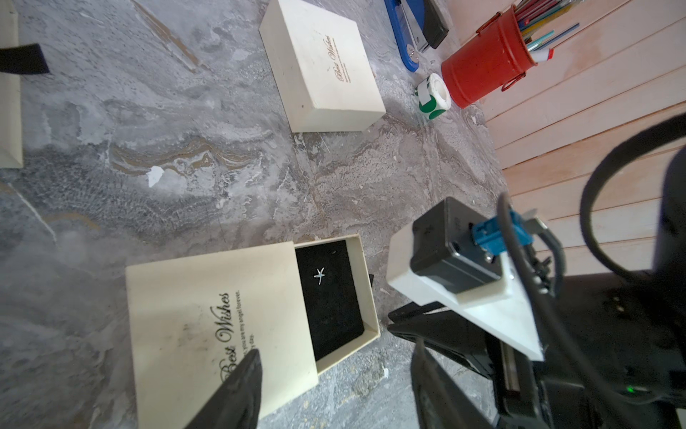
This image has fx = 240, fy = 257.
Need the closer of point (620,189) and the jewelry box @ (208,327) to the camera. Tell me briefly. Going with the jewelry box @ (208,327).
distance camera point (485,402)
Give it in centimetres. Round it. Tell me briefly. It's roughly 29 centimeters from the lens.
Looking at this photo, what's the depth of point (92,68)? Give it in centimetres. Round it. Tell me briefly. 13 centimeters from the camera.
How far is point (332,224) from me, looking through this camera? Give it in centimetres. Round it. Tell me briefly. The camera is 21 centimeters from point (332,224).
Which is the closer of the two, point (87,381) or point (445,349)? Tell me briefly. Point (87,381) is in front.
